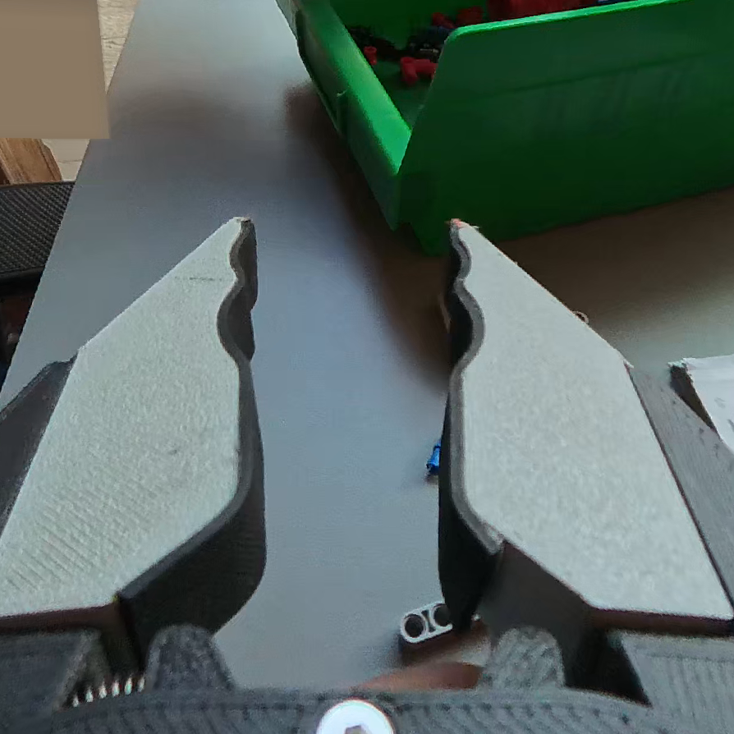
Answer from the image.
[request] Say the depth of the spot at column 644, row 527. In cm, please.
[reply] 7.4
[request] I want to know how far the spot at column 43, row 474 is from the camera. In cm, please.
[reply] 7.7
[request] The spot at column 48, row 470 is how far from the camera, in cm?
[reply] 7.8
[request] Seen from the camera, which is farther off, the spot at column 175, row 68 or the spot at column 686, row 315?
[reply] spot at column 175, row 68
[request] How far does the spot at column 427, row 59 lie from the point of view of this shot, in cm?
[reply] 34.2
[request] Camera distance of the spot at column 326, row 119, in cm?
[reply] 32.7
